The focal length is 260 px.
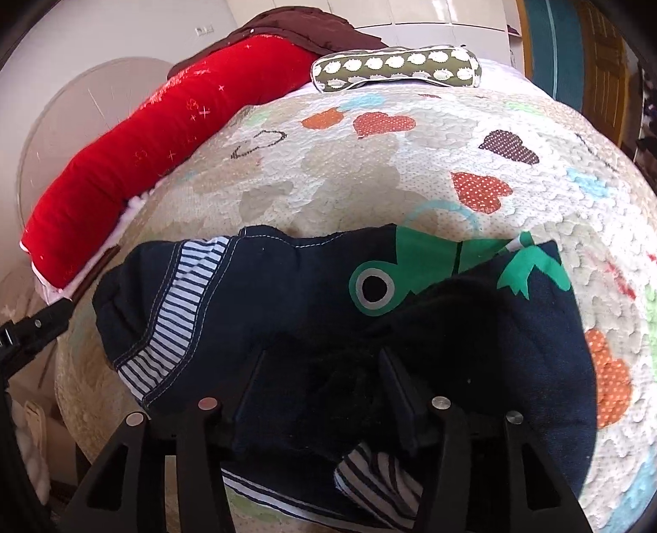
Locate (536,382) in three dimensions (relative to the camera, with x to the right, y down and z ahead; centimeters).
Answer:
(9.9, 5.2, 8.3)

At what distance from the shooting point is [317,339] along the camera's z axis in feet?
0.41

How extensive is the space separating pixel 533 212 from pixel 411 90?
0.41 metres

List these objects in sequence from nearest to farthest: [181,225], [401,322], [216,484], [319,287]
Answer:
[216,484], [401,322], [319,287], [181,225]

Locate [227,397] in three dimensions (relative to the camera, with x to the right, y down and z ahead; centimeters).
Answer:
(-3.2, 4.2, 7.1)

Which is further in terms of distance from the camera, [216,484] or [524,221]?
[524,221]

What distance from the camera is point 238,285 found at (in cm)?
15.0

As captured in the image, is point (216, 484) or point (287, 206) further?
point (287, 206)

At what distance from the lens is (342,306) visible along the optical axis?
0.445ft

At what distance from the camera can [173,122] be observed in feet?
1.40

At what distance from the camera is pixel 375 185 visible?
216 mm

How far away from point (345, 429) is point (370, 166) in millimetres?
226

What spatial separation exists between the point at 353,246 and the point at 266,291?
57 millimetres

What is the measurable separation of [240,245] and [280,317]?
56 millimetres

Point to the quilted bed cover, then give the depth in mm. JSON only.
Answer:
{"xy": [370, 172], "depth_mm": 232}

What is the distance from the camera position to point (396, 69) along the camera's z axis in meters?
0.45

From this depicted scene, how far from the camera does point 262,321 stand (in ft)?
0.45

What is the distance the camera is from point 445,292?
0.12 meters
